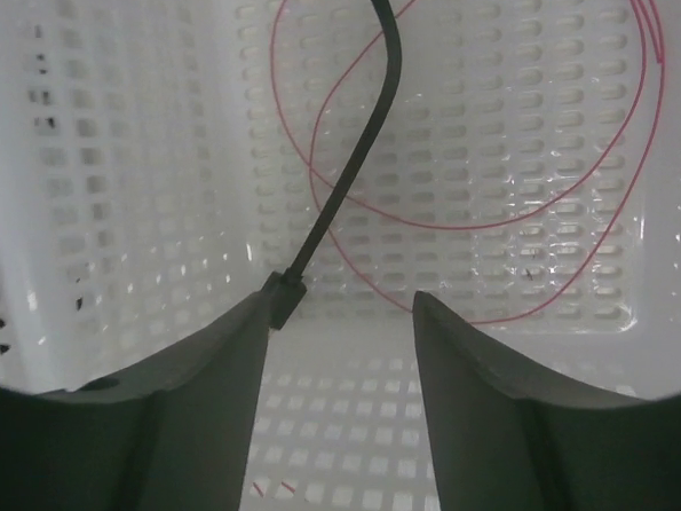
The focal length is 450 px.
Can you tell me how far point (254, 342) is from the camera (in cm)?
12.8

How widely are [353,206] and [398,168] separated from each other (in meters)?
0.029

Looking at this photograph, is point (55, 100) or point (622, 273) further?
point (622, 273)

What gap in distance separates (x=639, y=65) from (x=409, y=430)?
17.2 centimetres

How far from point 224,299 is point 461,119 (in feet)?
0.468

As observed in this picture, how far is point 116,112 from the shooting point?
17.6 cm

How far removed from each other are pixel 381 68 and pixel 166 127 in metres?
0.101

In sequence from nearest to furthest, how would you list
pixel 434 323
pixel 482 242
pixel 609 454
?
pixel 609 454, pixel 434 323, pixel 482 242

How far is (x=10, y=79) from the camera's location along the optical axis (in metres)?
0.145

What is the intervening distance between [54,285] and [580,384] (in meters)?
0.165

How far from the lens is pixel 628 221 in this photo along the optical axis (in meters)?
0.188

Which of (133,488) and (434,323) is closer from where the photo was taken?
(133,488)

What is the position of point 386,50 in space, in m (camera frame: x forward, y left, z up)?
(0.201, -0.021, 0.092)

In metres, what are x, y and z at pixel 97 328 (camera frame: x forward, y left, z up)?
(0.168, 0.092, -0.027)

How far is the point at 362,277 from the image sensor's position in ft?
0.739

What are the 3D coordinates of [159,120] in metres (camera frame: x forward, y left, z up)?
(0.195, 0.079, 0.059)

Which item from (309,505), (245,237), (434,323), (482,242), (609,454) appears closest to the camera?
(609,454)

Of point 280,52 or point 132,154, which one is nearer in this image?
point 132,154

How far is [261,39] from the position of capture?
0.701ft

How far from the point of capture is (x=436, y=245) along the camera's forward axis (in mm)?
213

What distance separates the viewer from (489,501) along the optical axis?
7.5cm

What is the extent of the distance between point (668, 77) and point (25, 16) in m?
0.234

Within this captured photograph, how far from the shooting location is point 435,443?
0.117 meters
